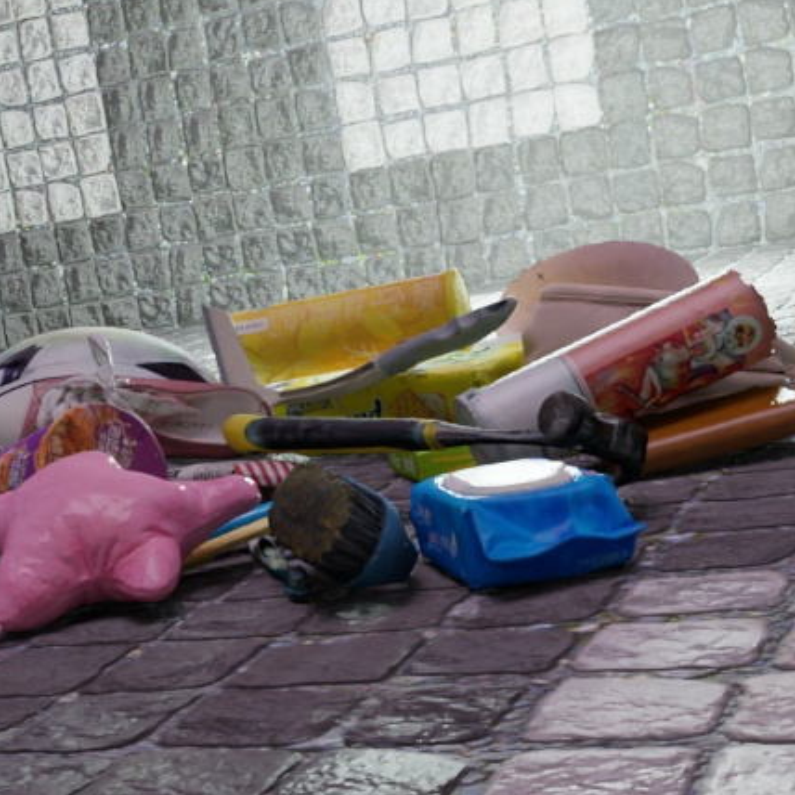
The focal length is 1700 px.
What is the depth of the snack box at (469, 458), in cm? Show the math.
Opposite edges: (389, 468), (564, 453)
Real span parallel to the image plane ≈ 13.3 cm
Span in pixels = √((564 - 389)² + (468 - 453)²) = 176 px
Distance = focal length · real span / span in pixels = 1700 · 13.3 / 176 = 128.5 cm
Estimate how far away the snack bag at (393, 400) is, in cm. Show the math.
Opposite edges: (296, 413), (515, 335)
Real span parallel to the image plane ≈ 20.0 cm
Span in pixels = √((515 - 296)² + (413 - 335)²) = 232 px
Distance = focal length · real span / span in pixels = 1700 · 20.0 / 232 = 146.6 cm
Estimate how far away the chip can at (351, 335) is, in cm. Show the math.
Opposite edges: (243, 350), (471, 307)
Real span parallel to the image plane ≈ 19.9 cm
Span in pixels = √((471 - 243)² + (350 - 307)²) = 232 px
Distance = focal length · real span / span in pixels = 1700 · 19.9 / 232 = 145.8 cm
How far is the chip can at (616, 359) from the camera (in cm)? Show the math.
Opposite edges: (477, 427), (759, 291)
Real span parallel to the image plane ≈ 21.7 cm
Span in pixels = √((759 - 477)² + (427 - 291)²) = 313 px
Distance = focal length · real span / span in pixels = 1700 · 21.7 / 313 = 117.9 cm
